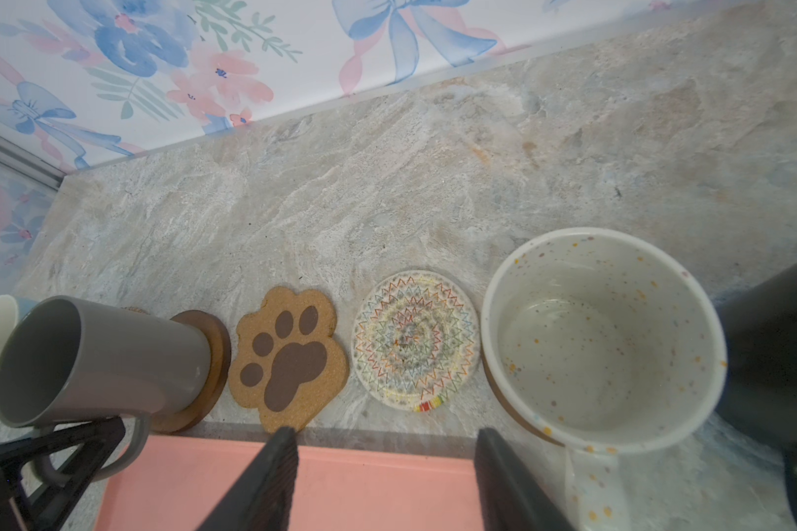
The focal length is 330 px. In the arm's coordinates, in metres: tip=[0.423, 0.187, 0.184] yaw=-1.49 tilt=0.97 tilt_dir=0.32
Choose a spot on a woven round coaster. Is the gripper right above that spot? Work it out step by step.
Woven round coaster: at (416, 339)
Where the gripper would land: (459, 438)
Gap right in the image ≈ -0.027 m
Gap up in the image ≈ 0.066 m
Image right, in the arm's axes = (cos(yaw), sin(yaw)) = (cos(-1.49), sin(-1.49)) = (0.081, -0.997)
Image up, in the arm's axes = (-sin(yaw), cos(yaw)) = (0.997, 0.081)
Move = gap right × image right + gap up × image up = -0.027 × (0.081, -0.997) + 0.066 × (0.997, 0.081) = (0.064, 0.032) m
Target = tip + move = (0.423, 0.187) + (0.064, 0.032) = (0.487, 0.219) m
Distance to move = √(0.064² + 0.032²) = 0.072 m
Lined up (within 0.02 m)? 0.072 ≥ 0.02, so no
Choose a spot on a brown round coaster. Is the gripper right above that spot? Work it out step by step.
Brown round coaster: at (213, 351)
Where the gripper would land: (459, 438)
Gap right in the image ≈ -0.225 m
Gap up in the image ≈ 0.073 m
Image right, in the arm's axes = (cos(yaw), sin(yaw)) = (cos(-1.49), sin(-1.49)) = (0.081, -0.997)
Image up, in the arm's axes = (-sin(yaw), cos(yaw)) = (0.997, 0.081)
Move = gap right × image right + gap up × image up = -0.225 × (0.081, -0.997) + 0.073 × (0.997, 0.081) = (0.055, 0.230) m
Target = tip + move = (0.423, 0.187) + (0.055, 0.230) = (0.478, 0.417) m
Distance to move = √(0.055² + 0.230²) = 0.236 m
Lined up (within 0.02 m)? 0.236 ≥ 0.02, so no
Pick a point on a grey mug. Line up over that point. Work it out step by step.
Grey mug: at (106, 356)
Where the gripper would land: (459, 438)
Gap right in the image ≈ -0.221 m
Gap up in the image ≈ 0.051 m
Image right, in the arm's axes = (cos(yaw), sin(yaw)) = (cos(-1.49), sin(-1.49)) = (0.081, -0.997)
Image up, in the arm's axes = (-sin(yaw), cos(yaw)) = (0.997, 0.081)
Move = gap right × image right + gap up × image up = -0.221 × (0.081, -0.997) + 0.051 × (0.997, 0.081) = (0.033, 0.224) m
Target = tip + move = (0.423, 0.187) + (0.033, 0.224) = (0.456, 0.411) m
Distance to move = √(0.033² + 0.224²) = 0.226 m
Already lined up (within 0.02 m)? 0.226 ≥ 0.02, so no
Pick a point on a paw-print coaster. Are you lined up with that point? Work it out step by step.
Paw-print coaster: at (290, 356)
Where the gripper would land: (459, 438)
Gap right in the image ≈ -0.141 m
Gap up in the image ≈ 0.064 m
Image right, in the arm's axes = (cos(yaw), sin(yaw)) = (cos(-1.49), sin(-1.49)) = (0.081, -0.997)
Image up, in the arm's axes = (-sin(yaw), cos(yaw)) = (0.997, 0.081)
Move = gap right × image right + gap up × image up = -0.141 × (0.081, -0.997) + 0.064 × (0.997, 0.081) = (0.052, 0.146) m
Target = tip + move = (0.423, 0.187) + (0.052, 0.146) = (0.475, 0.333) m
Distance to move = √(0.052² + 0.146²) = 0.155 m
Lined up (within 0.02 m)? 0.155 ≥ 0.02, so no
